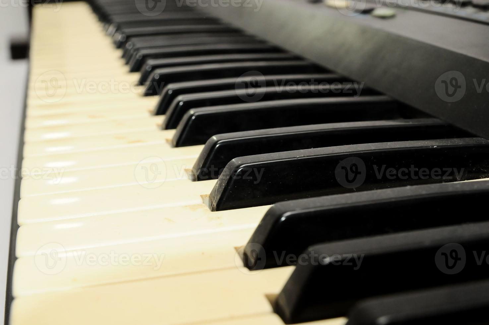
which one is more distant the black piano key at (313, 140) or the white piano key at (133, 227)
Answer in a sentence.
Checking the black piano key at (313, 140) against the white piano key at (133, 227), the farther from the camera turns out to be the black piano key.
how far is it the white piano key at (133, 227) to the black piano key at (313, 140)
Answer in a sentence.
A string stretched from the white piano key at (133, 227) to the black piano key at (313, 140) would measure 6.1 cm.
